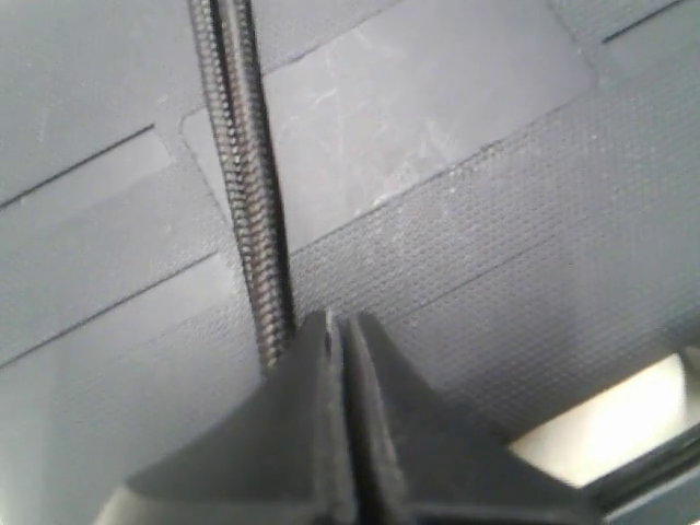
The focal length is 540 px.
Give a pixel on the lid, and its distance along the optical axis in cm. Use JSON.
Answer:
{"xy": [459, 164], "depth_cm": 13.7}

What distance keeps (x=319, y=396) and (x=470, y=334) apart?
6.3 cm

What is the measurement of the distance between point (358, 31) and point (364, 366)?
93 millimetres

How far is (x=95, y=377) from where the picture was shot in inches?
5.48

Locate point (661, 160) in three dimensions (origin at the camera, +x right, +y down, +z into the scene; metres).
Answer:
(0.076, -0.019, 0.132)

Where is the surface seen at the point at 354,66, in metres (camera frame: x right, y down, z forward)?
(0.002, -0.046, 0.143)

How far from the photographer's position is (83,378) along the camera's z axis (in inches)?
5.48

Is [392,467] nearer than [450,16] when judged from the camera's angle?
Yes

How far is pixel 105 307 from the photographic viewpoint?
141 mm

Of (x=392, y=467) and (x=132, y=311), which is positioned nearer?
(x=392, y=467)

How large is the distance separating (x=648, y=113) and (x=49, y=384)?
16.5 cm

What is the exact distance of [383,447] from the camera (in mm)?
66

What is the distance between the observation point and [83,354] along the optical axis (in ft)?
0.459

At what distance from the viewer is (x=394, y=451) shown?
0.213ft

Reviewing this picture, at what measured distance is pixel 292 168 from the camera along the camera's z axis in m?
0.142

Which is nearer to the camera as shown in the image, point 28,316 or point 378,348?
point 378,348

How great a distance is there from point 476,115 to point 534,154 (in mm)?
18

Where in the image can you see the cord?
(246, 164)

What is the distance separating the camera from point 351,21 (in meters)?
0.145
